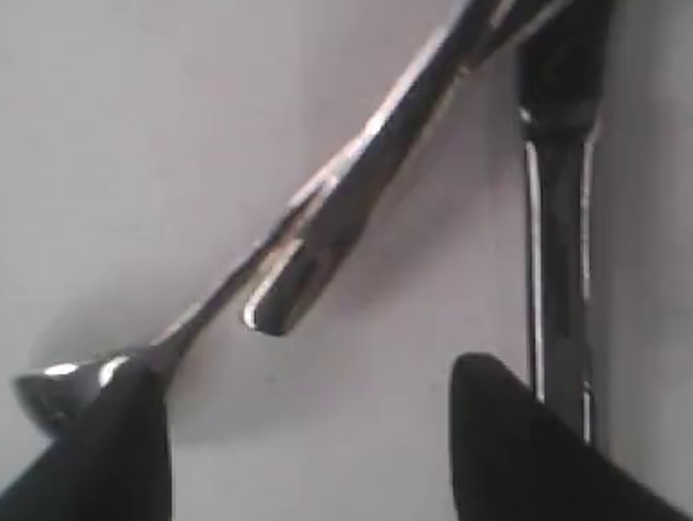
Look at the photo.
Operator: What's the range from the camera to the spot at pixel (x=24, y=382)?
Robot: ~188 millimetres.
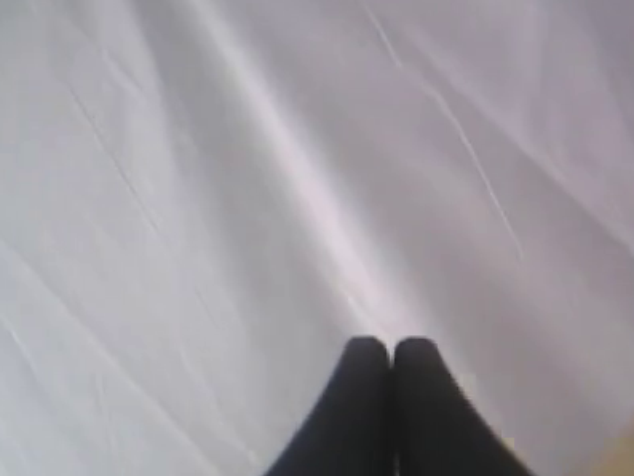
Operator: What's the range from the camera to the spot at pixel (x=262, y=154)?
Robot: ~887 millimetres.
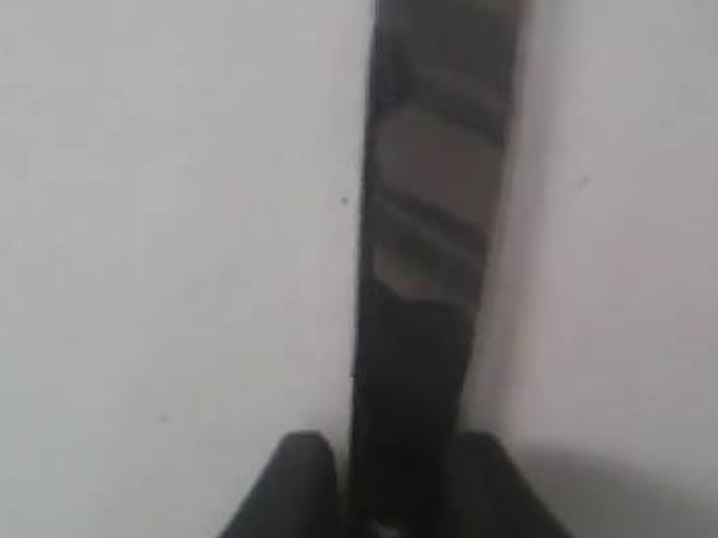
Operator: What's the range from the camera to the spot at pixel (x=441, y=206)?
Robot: ~113 millimetres.
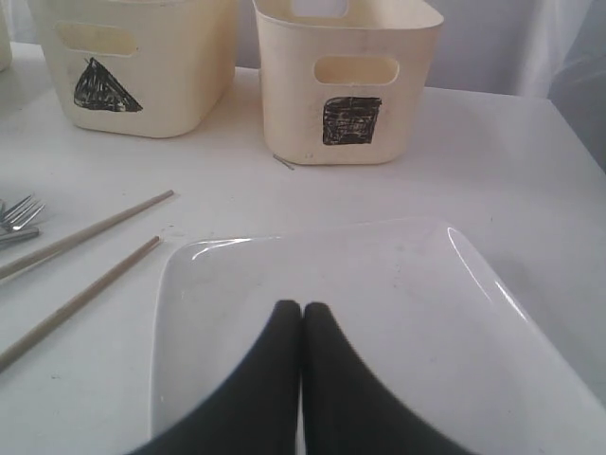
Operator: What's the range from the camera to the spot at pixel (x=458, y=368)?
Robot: ~307 millimetres.
